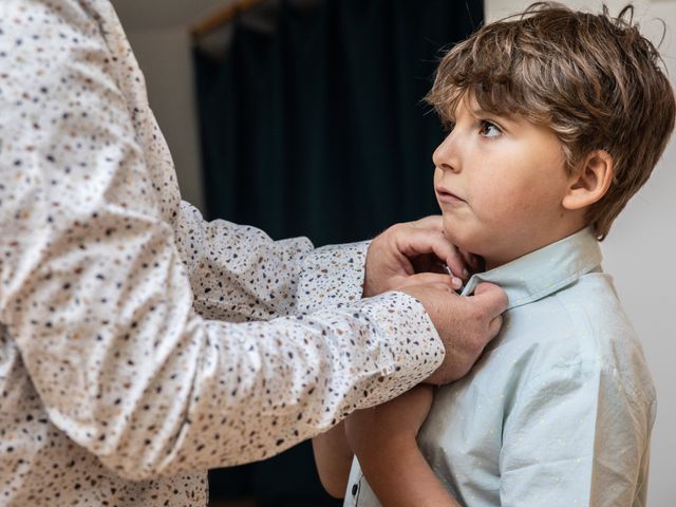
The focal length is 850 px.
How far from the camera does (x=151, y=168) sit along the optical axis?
0.77 m

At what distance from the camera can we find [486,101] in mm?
992

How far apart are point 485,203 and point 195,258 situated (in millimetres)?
357

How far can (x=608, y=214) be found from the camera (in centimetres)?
107

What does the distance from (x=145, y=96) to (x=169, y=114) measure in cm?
247

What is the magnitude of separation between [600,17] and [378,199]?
1.23 metres

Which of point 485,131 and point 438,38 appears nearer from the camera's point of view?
point 485,131

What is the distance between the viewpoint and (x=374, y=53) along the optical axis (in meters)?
2.24

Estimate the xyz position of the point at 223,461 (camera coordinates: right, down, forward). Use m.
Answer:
(-0.10, 0.18, 0.74)

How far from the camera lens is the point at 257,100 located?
2.62 m

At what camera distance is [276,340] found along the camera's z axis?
0.74 meters

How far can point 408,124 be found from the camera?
2.14 meters

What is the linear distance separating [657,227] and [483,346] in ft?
2.25

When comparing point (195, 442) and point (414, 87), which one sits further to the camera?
point (414, 87)

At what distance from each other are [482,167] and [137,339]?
0.49m

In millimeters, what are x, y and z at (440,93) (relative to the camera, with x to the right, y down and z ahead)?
(133, -206, 1092)

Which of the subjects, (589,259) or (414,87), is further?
(414,87)

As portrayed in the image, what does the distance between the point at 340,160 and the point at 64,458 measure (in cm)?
176

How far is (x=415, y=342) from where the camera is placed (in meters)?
0.83

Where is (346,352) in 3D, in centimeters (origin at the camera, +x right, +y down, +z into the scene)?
(1, 9, 77)

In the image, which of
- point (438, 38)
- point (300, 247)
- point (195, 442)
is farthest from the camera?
point (438, 38)

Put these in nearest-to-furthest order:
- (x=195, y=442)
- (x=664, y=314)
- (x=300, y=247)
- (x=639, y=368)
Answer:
(x=195, y=442), (x=639, y=368), (x=300, y=247), (x=664, y=314)

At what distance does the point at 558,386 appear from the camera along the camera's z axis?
0.91m
